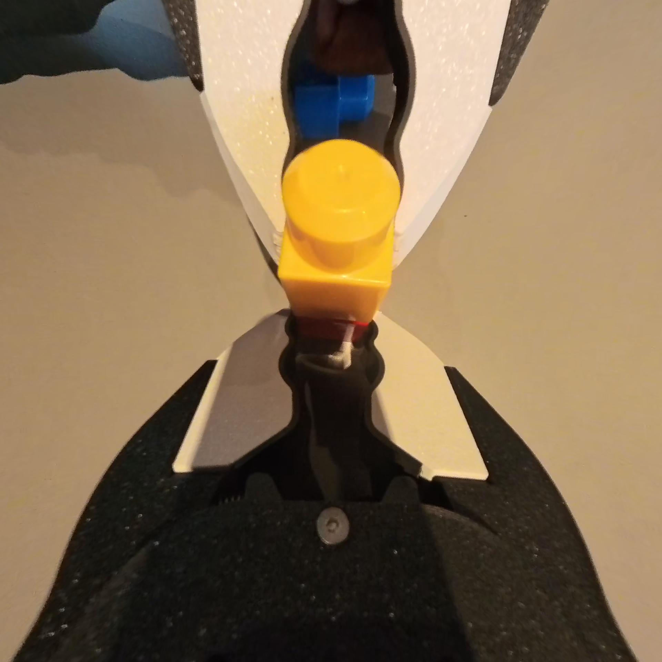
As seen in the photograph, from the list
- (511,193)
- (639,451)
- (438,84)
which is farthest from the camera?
(511,193)

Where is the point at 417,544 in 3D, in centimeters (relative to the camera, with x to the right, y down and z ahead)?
(1.4, 3.6, 4.6)

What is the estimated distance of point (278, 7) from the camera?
0.221 ft

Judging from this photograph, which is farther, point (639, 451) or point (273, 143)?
point (639, 451)

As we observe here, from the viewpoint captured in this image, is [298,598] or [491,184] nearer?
[298,598]

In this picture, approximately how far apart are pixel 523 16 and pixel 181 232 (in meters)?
0.168

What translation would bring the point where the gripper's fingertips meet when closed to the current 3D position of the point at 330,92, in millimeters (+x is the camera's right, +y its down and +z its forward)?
(0, -119, 9)

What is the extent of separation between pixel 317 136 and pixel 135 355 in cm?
16.9

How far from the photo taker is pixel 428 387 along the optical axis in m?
0.082

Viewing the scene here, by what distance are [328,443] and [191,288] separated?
114 mm

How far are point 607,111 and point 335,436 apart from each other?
27.0 centimetres

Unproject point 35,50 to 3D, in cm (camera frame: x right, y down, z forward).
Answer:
(-21.0, -19.9, 19.7)

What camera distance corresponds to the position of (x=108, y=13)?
0.205m

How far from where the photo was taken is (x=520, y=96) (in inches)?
7.31

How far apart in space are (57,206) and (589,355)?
12.50 inches

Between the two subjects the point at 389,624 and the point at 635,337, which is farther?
the point at 635,337

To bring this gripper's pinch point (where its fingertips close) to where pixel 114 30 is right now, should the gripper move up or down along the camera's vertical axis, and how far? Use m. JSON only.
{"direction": "up", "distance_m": 0.208}

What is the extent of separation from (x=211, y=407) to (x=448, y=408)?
6.4 centimetres

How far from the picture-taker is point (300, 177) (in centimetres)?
6.2

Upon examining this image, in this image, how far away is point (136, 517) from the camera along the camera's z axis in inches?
2.07

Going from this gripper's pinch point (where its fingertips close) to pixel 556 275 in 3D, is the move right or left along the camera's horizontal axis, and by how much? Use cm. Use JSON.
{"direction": "right", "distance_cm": 12.8}

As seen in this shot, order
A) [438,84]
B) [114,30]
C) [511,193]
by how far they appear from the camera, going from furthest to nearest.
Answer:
1. [114,30]
2. [511,193]
3. [438,84]

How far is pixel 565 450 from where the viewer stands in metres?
0.137

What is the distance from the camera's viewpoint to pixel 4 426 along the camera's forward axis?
5.55 inches

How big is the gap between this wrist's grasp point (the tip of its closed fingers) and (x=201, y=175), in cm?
12.2

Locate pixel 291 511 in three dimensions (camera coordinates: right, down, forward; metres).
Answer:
(-0.007, 0.033, 0.050)

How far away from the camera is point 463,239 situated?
16.3cm
